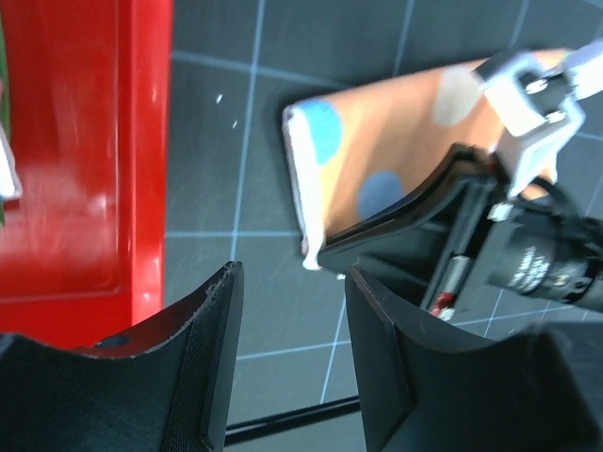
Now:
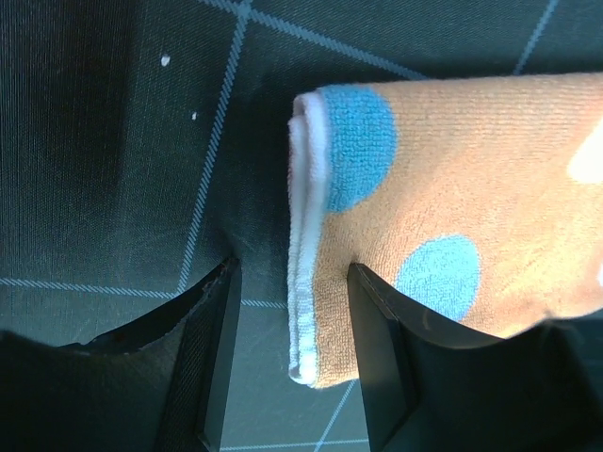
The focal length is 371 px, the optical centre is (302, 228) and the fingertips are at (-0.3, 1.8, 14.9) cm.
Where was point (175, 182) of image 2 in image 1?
[228, 162]
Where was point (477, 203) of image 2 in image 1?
[390, 148]
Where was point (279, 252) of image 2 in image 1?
[288, 196]
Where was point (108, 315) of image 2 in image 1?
[196, 252]
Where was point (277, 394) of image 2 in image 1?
[300, 301]
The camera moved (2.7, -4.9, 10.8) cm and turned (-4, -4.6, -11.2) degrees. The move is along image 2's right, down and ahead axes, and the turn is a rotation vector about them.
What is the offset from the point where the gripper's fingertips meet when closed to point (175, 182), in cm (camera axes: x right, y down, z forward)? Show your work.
In image 1: (228, 162)
Lens distortion: small
Corrected for the turn = (228, 162) rotated by (4, 4.6, 11.2) degrees = (274, 126)
Disparity in x = 274 − 175 = 99 px
Pixels from centre = 274 − 302 = -28 px
Depth = (focal length × move right − pixels from centre × move ahead) ÷ disparity = (371 × 2.7 − (-28) × 10.8) ÷ 99 = (1001.7 − (-302.4)) ÷ 99 = 1304.1 ÷ 99 = 13.2 cm
Right of the camera = (x − centre x) × depth ÷ focal length = (175 − 302) × 13.2 ÷ 371 = -4.5 cm
Down from the camera = (y − centre y) × depth ÷ focal length = (182 − 228) × 13.2 ÷ 371 = -1.6 cm
From the fingertips = (right, down, depth) − fingertips = (-4.5, -1.6, 13.2) − (-0.3, 1.8, 14.9) = (-4.2, -3.4, -1.7) cm
If I closed now, would that point be between the fingertips? no
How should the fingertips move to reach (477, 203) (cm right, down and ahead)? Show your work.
In image 1: (390, 148)
Lens distortion: small
Corrected for the turn = (390, 148) rotated by (4, 4.6, 11.2) degrees = (441, 141)
Disparity in y = 141 − 203 = -62 px
Pixels from centre = 141 − 228 = -87 px
Depth = (focal length × move down − pixels from centre × move ahead) ÷ disparity = (371 × (-4.9) − (-87) × 10.8) ÷ (-62) = (-1817.9 − (-939.6)) ÷ (-62) = -878.3 ÷ (-62) = 14.2 cm
Right of the camera = (x − centre x) × depth ÷ focal length = (477 − 302) × 14.2 ÷ 371 = 6.7 cm
Down from the camera = (y − centre y) × depth ÷ focal length = (203 − 228) × 14.2 ÷ 371 = -1.0 cm
From the fingertips = (right, down, depth) − fingertips = (6.7, -1.0, 14.2) − (-0.3, 1.8, 14.9) = (7.0, -2.8, -0.7) cm
If I closed now, would that point be between the fingertips? no
